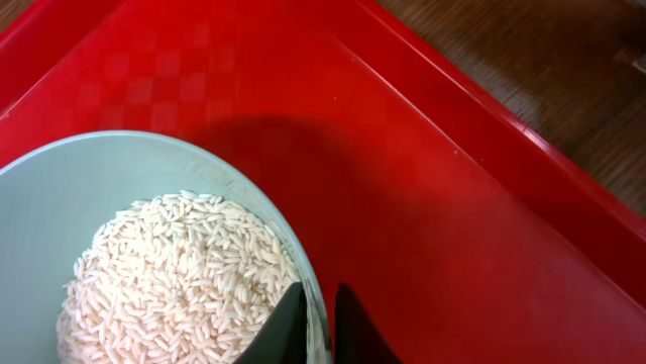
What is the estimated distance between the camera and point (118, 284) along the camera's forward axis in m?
0.122

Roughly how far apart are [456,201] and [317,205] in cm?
5.3

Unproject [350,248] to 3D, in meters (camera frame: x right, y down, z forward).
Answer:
(0.010, 0.025, 0.125)

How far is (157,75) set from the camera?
14.4 centimetres

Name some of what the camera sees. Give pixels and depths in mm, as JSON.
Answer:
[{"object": "pale bowl", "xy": [61, 207], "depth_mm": 112}, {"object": "rice", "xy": [182, 268], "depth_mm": 120}]

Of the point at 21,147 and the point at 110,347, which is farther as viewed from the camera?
the point at 21,147

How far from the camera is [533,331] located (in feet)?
0.375

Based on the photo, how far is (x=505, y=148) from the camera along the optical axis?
0.114 metres

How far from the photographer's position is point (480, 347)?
0.115 meters

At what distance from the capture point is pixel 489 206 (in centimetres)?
12.2

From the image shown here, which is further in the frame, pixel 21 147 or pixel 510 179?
pixel 21 147

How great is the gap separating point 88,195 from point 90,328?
0.161ft

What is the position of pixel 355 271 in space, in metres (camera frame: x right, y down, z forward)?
(0.012, 0.033, 0.124)

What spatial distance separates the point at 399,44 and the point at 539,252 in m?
0.091

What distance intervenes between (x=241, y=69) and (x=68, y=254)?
3.87 inches

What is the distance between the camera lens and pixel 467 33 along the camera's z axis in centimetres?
13.4

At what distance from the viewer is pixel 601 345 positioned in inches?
4.39
